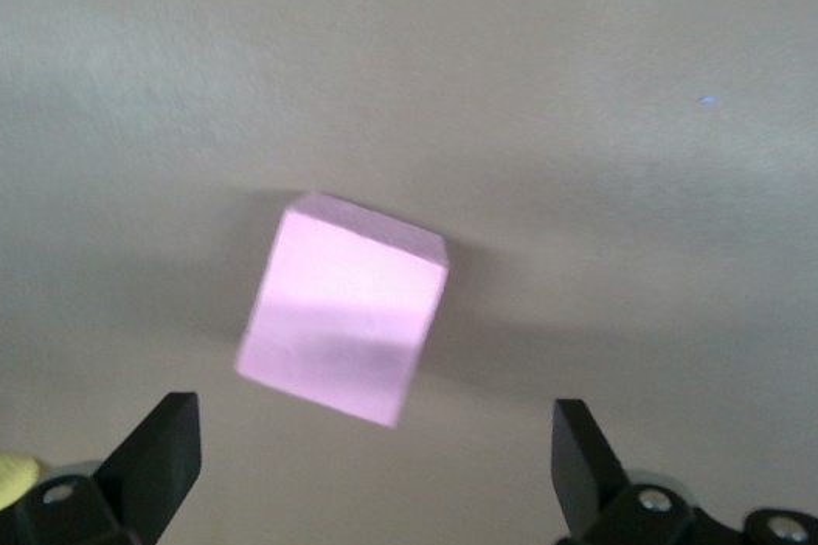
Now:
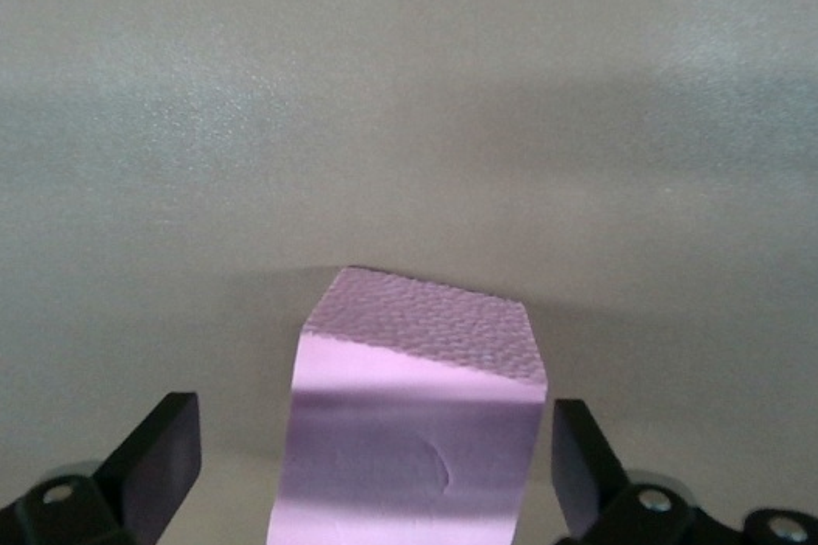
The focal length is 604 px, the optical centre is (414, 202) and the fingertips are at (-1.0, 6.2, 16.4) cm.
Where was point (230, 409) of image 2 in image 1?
[207, 294]
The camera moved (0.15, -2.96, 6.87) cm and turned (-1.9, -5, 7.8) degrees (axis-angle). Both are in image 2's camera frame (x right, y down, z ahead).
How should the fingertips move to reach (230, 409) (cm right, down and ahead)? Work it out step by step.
In image 1: (207, 294)
Lens distortion: small
With the camera's turn undone = (207, 294) rotated by (1.9, 5, -7.8) degrees = (278, 295)
Disparity in y = 295 - 409 = -114 px
Pixels from centre = 295 - 202 = 93 px
Depth = (focal length · move down - pixels from centre · move ahead) / disparity = (604 · (-2.96) - 93 · 6.87) / (-114) = (-1787.84 - 638.91) / (-114) = -2426.75 / (-114) = 21.3 cm
Right of the camera = (x - centre x) · depth / focal length = (230 - 414) · 21.3 / 604 = -6.5 cm
Down from the camera = (y - centre y) · depth / focal length = (409 - 202) · 21.3 / 604 = 7.3 cm
Offset = (right, down, depth) - fingertips = (-6.5, 7.3, 21.3) - (-1.0, 6.2, 16.4) = (-5.5, 1.1, 4.9) cm
Between the fingers? no
